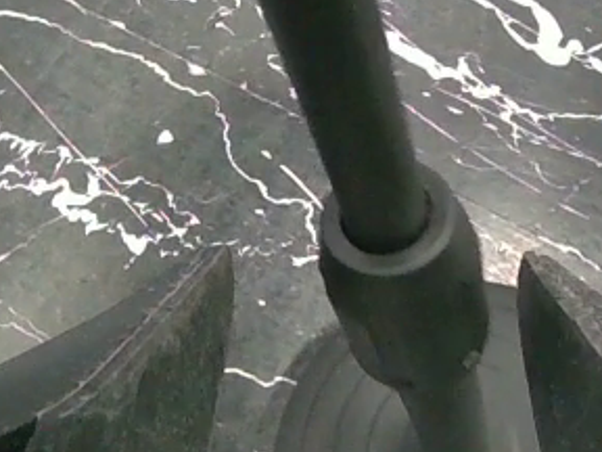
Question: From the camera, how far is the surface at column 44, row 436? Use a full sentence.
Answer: The distance from the camera to the surface at column 44, row 436 is 7.2 cm.

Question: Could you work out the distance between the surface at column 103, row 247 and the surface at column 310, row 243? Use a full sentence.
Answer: Measured in 3D, the distance from the surface at column 103, row 247 to the surface at column 310, row 243 is 6.5 cm.

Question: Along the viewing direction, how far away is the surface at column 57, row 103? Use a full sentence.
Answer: In this image, the depth of the surface at column 57, row 103 is roughly 27.5 cm.

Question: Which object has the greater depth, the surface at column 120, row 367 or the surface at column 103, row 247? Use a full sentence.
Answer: Measured from the camera, the farther of the surface at column 120, row 367 and the surface at column 103, row 247 is the surface at column 103, row 247.

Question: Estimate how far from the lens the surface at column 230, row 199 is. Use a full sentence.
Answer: Seen from the camera, the surface at column 230, row 199 lies at a depth of 27.4 cm.

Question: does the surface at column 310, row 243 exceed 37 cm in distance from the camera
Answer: No.

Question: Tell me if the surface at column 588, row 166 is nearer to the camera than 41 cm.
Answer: Yes.

